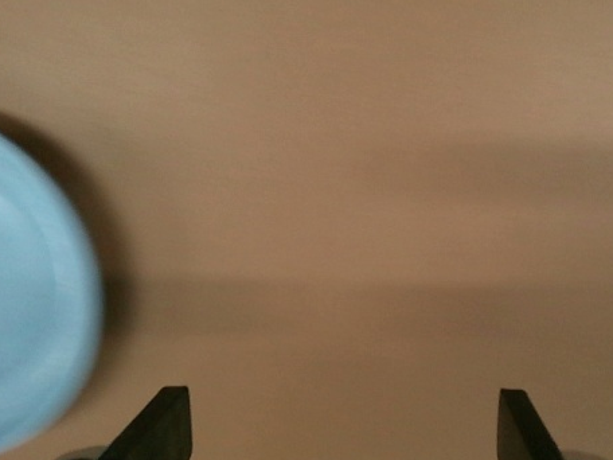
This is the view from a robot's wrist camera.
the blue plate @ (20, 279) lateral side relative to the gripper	left
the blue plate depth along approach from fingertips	12 centimeters
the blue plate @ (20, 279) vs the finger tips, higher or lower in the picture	higher
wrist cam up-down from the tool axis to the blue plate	up: 2 centimeters
